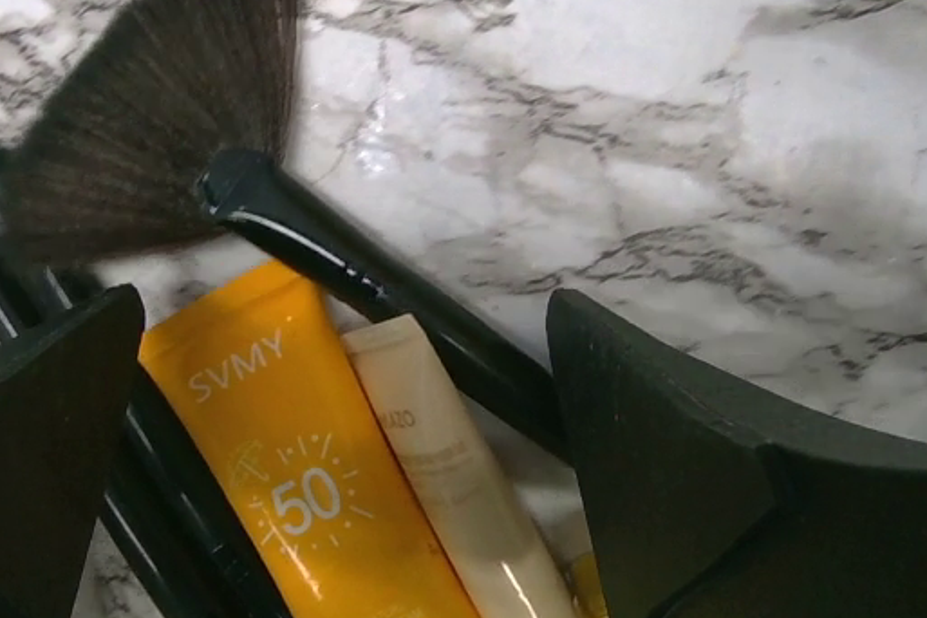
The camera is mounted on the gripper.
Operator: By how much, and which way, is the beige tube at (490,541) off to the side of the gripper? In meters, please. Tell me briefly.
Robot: Just about 0.030 m to the right.
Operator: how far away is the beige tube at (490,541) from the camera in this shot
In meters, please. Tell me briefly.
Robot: 0.139 m, roughly.
